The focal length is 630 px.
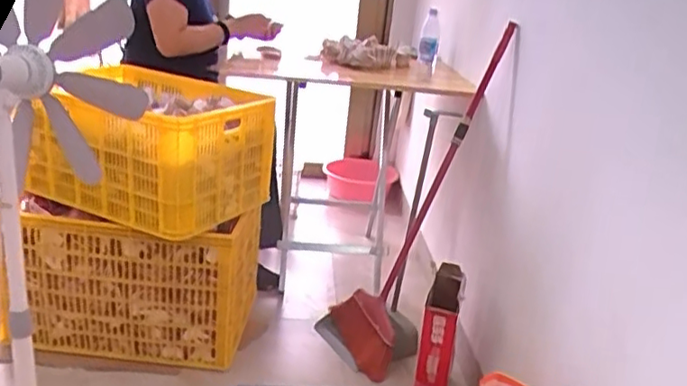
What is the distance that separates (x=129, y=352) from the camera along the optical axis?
1702 mm

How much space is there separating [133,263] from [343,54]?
2.850 ft

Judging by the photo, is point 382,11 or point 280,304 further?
point 382,11

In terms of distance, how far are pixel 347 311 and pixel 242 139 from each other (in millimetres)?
723

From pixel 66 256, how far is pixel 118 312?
20.7 centimetres

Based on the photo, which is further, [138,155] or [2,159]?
[138,155]

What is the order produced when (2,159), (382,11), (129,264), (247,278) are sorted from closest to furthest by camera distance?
(2,159) < (129,264) < (247,278) < (382,11)

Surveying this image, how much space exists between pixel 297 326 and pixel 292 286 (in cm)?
26.0

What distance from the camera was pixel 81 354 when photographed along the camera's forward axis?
5.495 ft

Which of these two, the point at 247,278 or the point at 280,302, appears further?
the point at 280,302

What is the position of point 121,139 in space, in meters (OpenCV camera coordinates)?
(-0.506, -0.122, 1.427)

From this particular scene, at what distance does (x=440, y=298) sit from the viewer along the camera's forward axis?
6.283 ft

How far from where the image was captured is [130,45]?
6.494 feet

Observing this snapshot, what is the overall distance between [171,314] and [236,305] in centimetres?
17.8

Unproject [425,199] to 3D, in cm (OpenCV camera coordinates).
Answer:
(29.4, 2.4, 225.9)

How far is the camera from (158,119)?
1377 mm

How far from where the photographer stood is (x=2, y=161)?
102.2 cm

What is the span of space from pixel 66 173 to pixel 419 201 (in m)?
1.193

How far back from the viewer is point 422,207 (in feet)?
7.568

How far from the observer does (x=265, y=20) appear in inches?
80.60

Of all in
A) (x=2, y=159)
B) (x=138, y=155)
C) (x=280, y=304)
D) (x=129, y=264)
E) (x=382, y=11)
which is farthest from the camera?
(x=382, y=11)

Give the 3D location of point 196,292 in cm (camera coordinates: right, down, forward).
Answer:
(-38.6, 26.1, 164.1)

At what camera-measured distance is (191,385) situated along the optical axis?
1.696 metres
